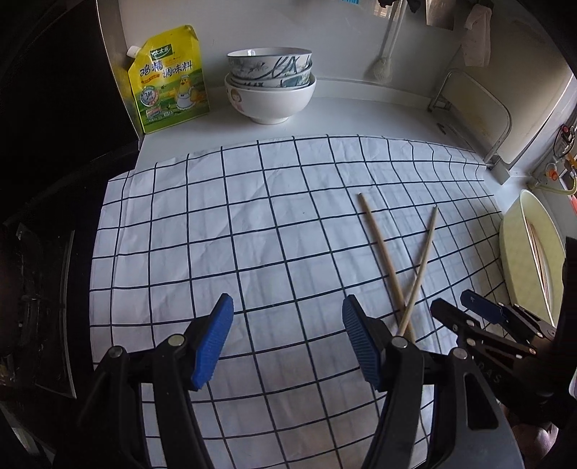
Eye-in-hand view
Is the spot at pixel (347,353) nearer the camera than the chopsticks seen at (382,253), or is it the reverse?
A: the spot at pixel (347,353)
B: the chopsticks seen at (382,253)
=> A
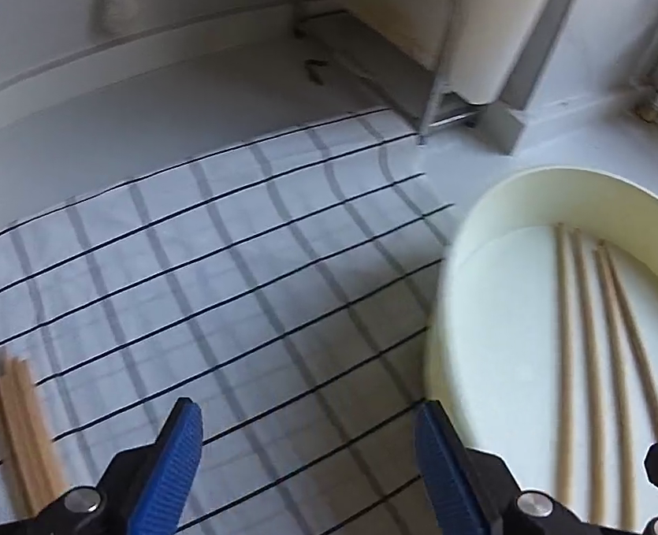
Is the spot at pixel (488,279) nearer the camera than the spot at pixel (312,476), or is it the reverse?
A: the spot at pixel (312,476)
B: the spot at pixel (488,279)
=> A
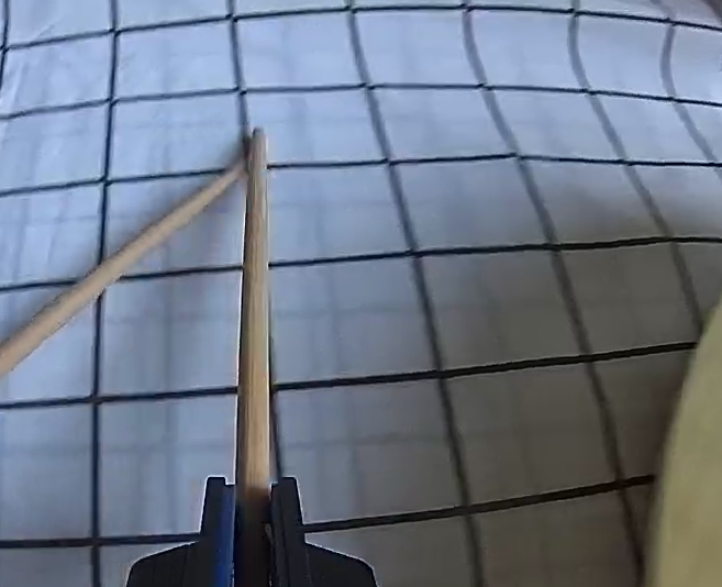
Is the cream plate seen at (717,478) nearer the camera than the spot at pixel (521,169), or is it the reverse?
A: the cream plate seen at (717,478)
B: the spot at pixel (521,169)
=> A
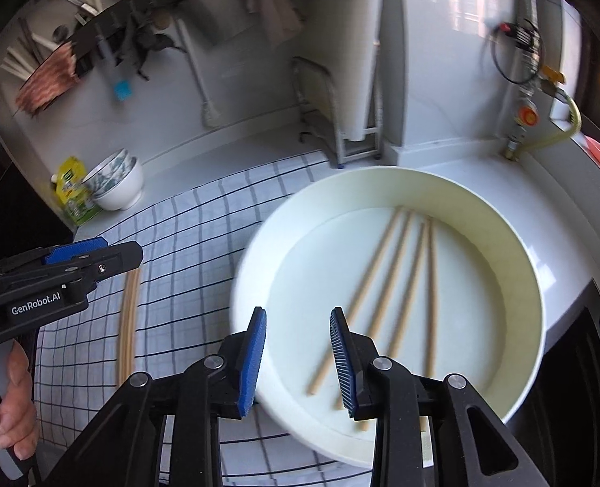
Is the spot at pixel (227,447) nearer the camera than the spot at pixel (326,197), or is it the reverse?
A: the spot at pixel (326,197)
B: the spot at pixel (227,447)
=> B
